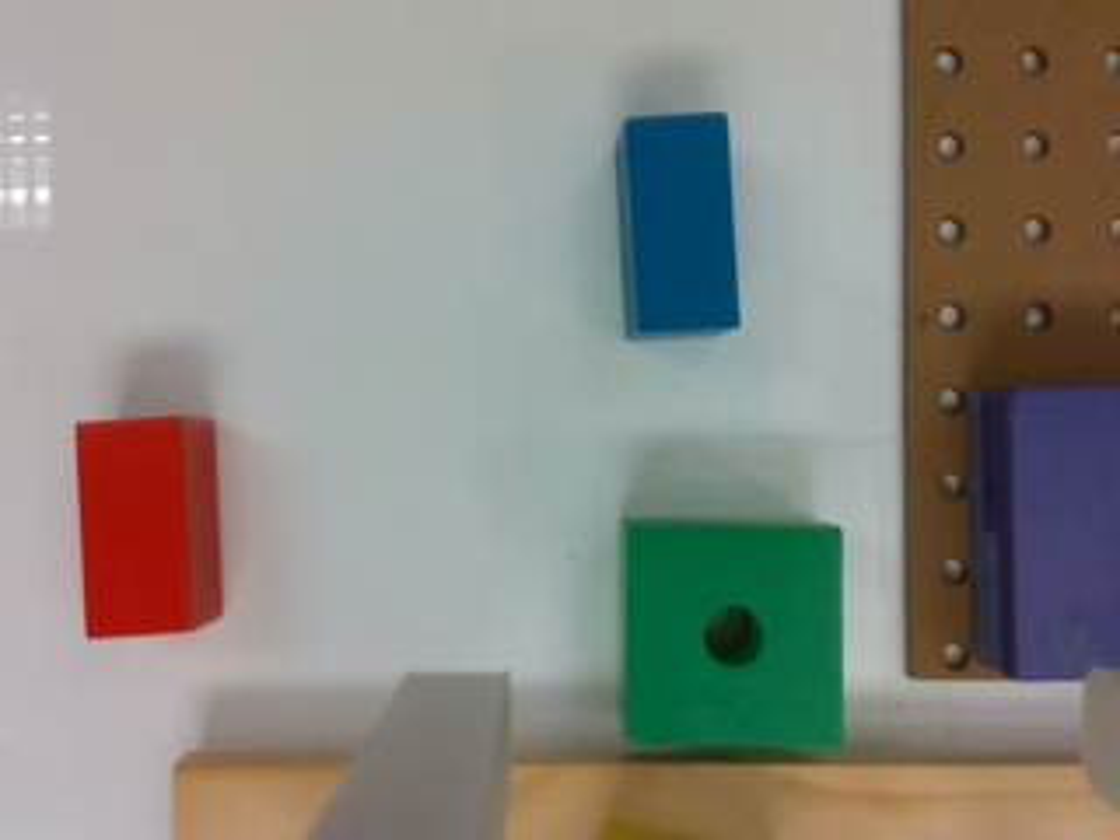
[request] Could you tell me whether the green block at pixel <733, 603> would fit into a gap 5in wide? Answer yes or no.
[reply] Yes
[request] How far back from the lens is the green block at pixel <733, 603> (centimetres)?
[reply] Looking through the camera, the green block at pixel <733, 603> is about 29.4cm away.
